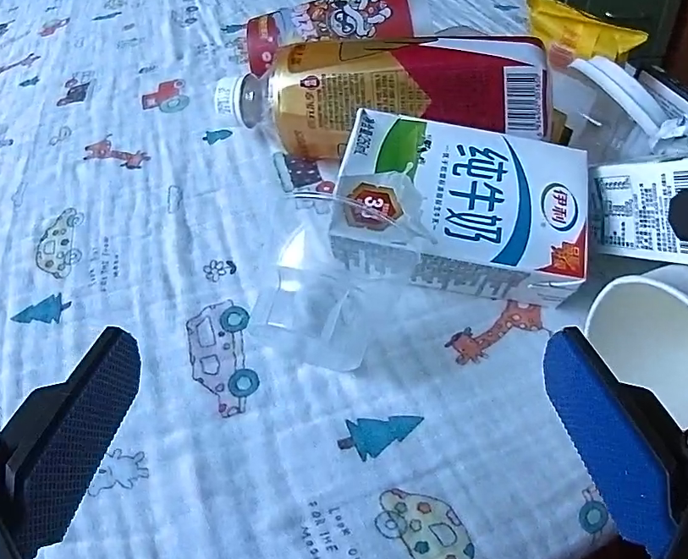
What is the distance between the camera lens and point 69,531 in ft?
0.520

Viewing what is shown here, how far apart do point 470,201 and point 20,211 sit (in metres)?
0.248

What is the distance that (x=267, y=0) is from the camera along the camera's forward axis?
0.472 meters

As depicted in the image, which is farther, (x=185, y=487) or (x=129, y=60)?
(x=129, y=60)

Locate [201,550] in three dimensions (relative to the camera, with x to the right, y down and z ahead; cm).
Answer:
(-4.8, 9.7, 16.1)

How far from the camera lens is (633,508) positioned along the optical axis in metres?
0.073

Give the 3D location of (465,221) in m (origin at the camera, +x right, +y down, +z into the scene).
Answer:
(0.050, -0.023, 0.210)

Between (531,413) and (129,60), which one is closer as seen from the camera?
(531,413)

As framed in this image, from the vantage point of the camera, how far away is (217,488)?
0.177 metres

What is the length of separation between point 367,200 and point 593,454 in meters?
0.148

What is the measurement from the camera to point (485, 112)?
23.4cm

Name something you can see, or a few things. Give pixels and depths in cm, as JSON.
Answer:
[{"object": "tablecloth", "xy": [2, 234], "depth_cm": 25.1}, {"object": "large milk carton", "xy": [459, 217], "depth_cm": 21.1}, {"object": "plastic bottle", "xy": [399, 90], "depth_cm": 24.0}]

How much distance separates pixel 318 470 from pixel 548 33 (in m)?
0.304

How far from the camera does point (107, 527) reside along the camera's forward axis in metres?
0.162

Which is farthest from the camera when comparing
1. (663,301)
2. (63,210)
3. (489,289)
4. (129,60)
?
(129,60)

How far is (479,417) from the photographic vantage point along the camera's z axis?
0.652 feet

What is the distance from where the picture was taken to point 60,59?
1.277ft

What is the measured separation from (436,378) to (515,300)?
5.6 cm
